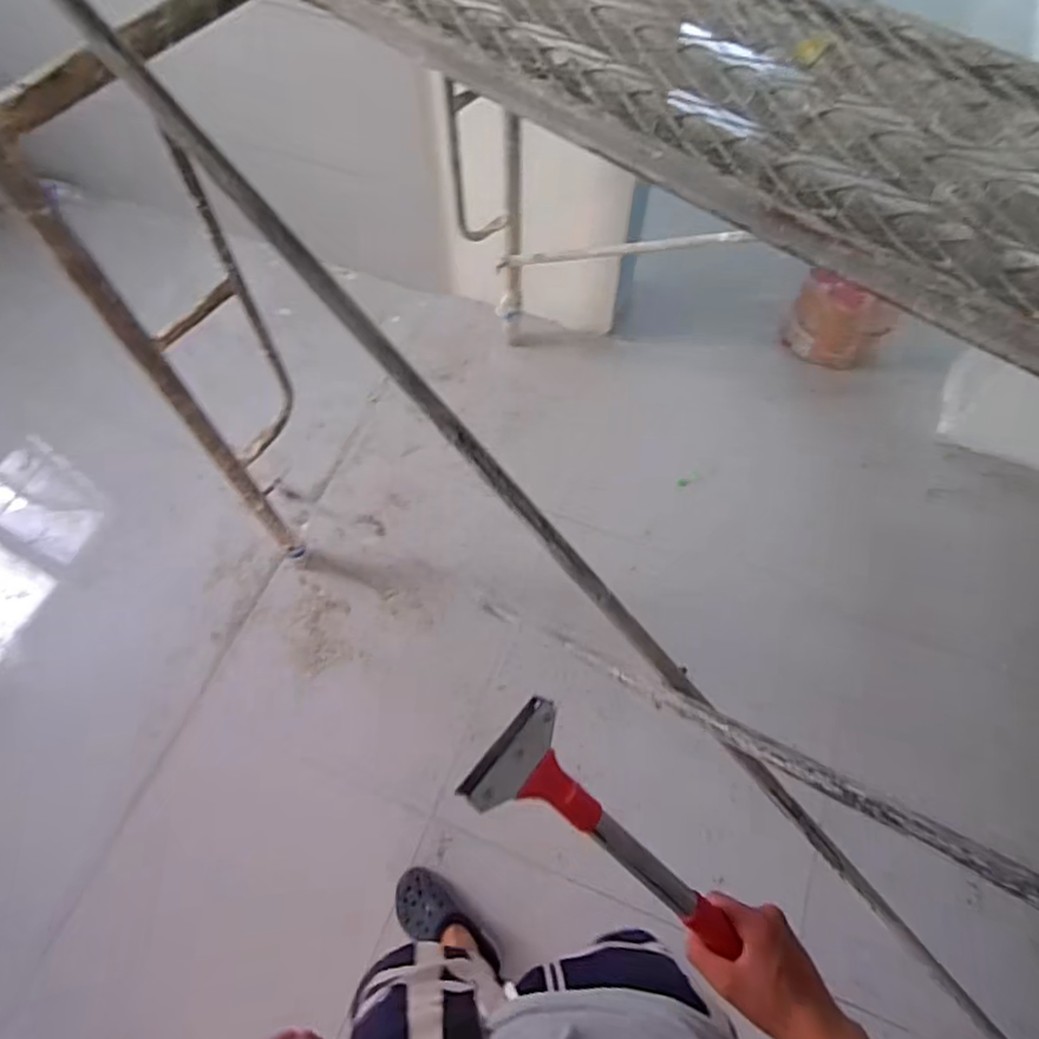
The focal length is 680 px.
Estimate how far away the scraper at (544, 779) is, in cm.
52.1
